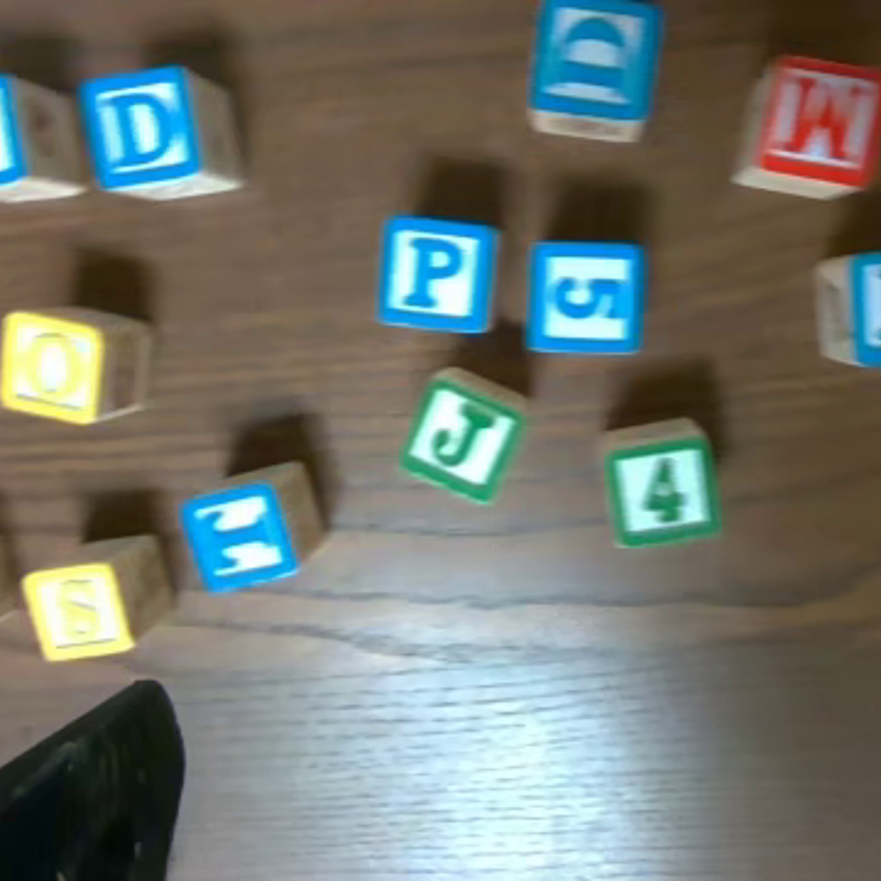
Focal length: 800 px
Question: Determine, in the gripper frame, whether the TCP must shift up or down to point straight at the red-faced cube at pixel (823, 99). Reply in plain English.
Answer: In the tool frame, pointing straight at the red-faced cube at pixel (823, 99) requires the gripper to move up.

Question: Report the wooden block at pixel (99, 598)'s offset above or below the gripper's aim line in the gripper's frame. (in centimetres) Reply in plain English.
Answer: The gripper's vertical error to the wooden block at pixel (99, 598), expressed in its own frame, is 8.0 cm down.

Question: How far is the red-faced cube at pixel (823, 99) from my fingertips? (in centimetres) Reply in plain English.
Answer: The gap from the gripper tips to the red-faced cube at pixel (823, 99) is around 18.6 cm.

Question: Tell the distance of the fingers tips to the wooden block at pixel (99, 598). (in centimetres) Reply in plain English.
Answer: Measured at the fingertips, my distance to the wooden block at pixel (99, 598) is 20.6 cm.

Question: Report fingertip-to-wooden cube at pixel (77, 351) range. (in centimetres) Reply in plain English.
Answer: From the end effector fingertips to the wooden cube at pixel (77, 351) it is 20.3 cm.

